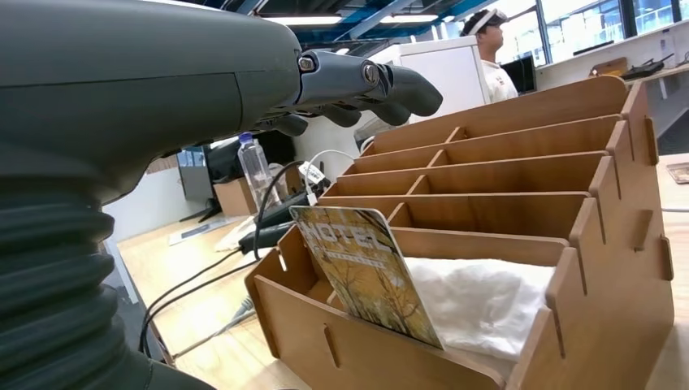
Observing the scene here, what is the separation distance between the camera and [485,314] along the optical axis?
135 mm

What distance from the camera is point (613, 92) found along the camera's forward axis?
0.582ft

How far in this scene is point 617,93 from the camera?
17.6 centimetres

